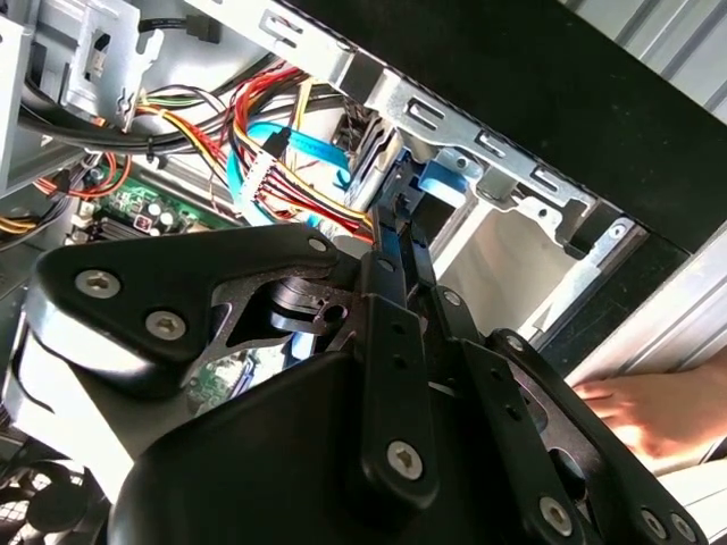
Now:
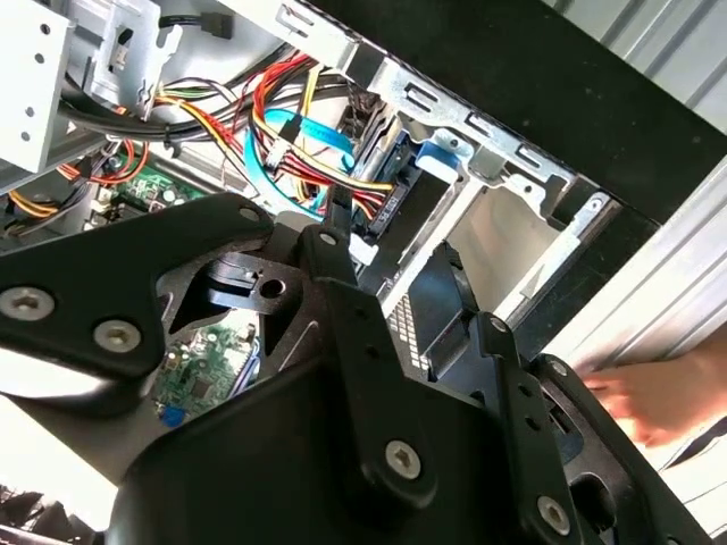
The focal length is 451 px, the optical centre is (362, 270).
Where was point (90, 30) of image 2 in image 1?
[66, 33]
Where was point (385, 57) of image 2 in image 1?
[385, 69]
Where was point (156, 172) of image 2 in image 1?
[140, 184]
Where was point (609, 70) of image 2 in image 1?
[639, 84]
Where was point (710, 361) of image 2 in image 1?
[723, 376]
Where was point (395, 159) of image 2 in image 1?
[395, 177]
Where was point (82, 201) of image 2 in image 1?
[62, 215]
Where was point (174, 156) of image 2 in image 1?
[160, 167]
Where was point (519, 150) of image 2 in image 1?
[535, 172]
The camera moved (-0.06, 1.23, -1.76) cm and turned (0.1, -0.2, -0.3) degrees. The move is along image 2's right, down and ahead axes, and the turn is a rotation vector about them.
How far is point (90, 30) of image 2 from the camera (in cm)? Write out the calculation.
Match in image 1: (66, 33)
Lens distortion: small
Without the rotation = (66, 33) rotated by (-0.1, 0.2, 0.3) degrees = (70, 33)
Shift in x = 70 − 90 = -20 px
Pixels from centre = 70 − 362 = -292 px
Depth = (focal length × move right − pixels from centre × move ahead) / shift = (451 × (-0.06) − (-292) × (-1.76)) / (-20) = (-27.06 − 513.92) / (-20) = -540.98 / (-20) = 27.0 cm
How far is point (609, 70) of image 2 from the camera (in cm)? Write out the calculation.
Match in image 1: (639, 84)
Lens distortion: small
Without the rotation = (639, 84) rotated by (-0.1, 0.2, 0.3) degrees = (642, 86)
Shift in x = 642 − 609 = 33 px
Pixels from centre = 642 − 362 = 280 px
Depth = (focal length × move right − pixels from centre × move ahead) / shift = (451 × (-0.06) − 280 × (-1.76)) / 33 = (-27.06 − (-492.8)) / 33 = 465.74 / 33 = 14.1 cm
